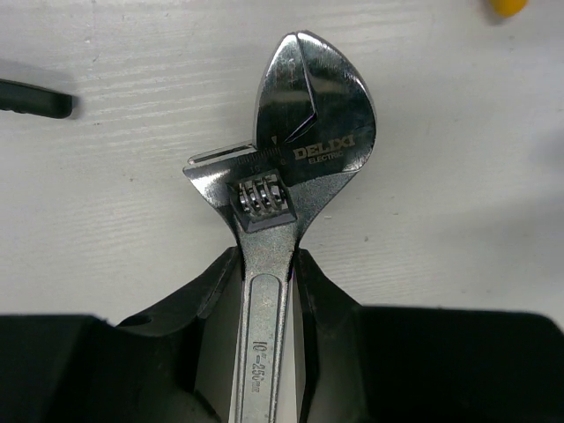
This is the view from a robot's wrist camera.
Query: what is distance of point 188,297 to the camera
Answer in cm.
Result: Around 9.0 centimeters.
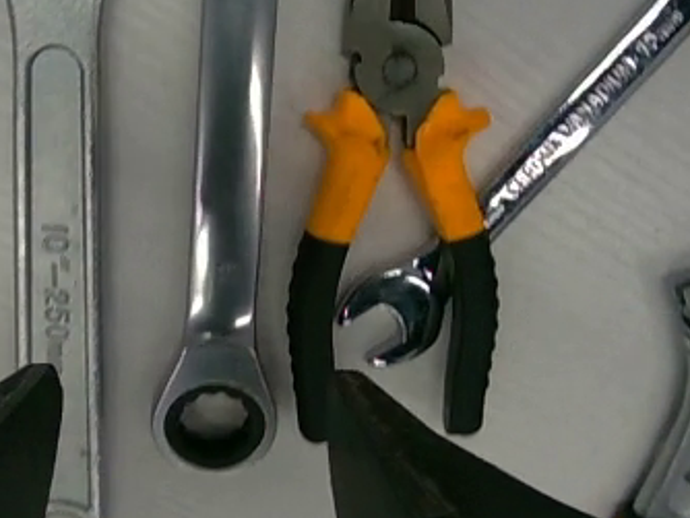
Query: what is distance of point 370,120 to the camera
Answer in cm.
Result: Around 19.9 centimeters.
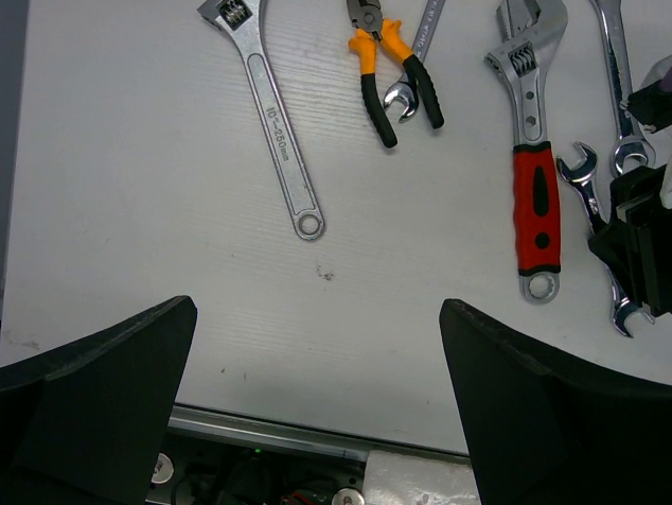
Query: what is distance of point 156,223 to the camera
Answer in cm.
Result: Around 35.6 centimeters.
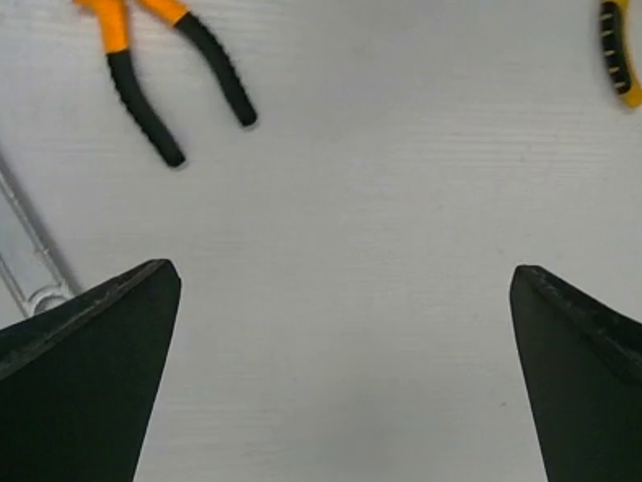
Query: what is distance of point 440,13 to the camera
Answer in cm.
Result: Around 32.9 centimeters.
